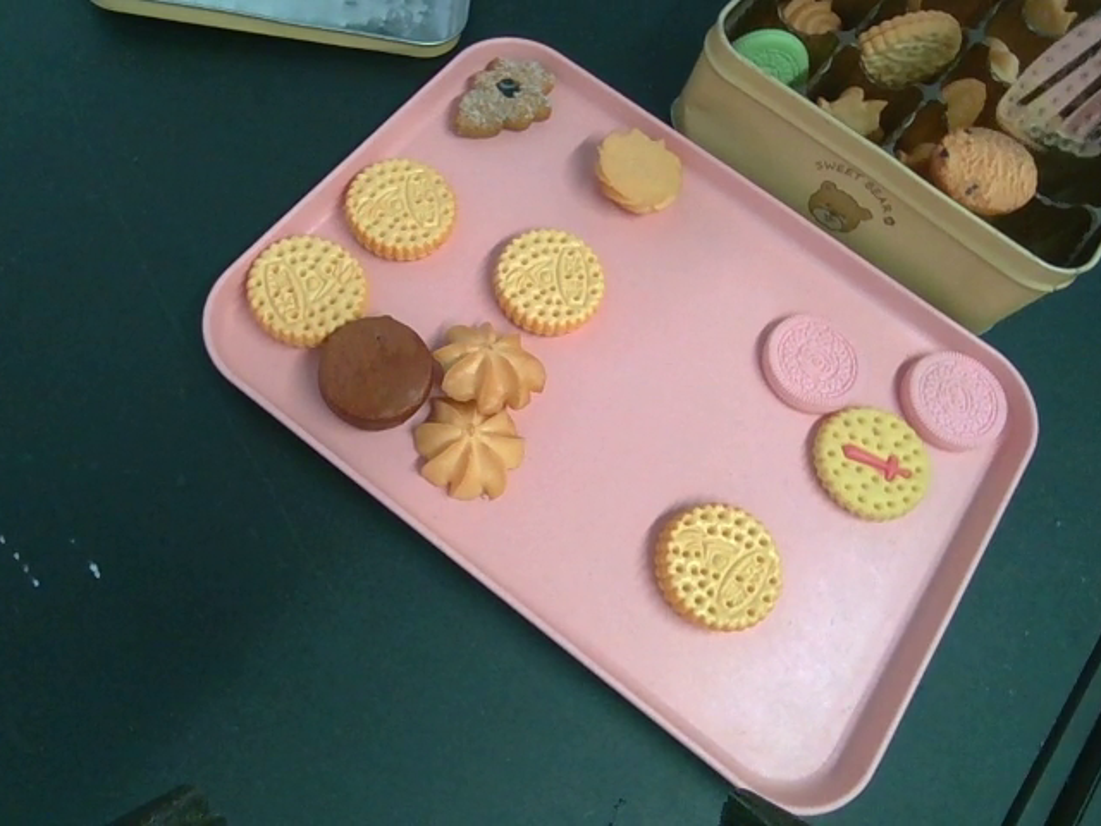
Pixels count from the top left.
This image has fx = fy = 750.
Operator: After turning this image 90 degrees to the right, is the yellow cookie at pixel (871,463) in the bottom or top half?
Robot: bottom
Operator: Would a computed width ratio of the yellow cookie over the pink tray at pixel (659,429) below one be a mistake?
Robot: no
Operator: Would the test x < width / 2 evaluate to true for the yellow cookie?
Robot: no
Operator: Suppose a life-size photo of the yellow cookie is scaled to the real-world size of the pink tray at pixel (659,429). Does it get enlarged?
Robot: yes
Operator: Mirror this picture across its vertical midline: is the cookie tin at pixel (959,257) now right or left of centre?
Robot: left
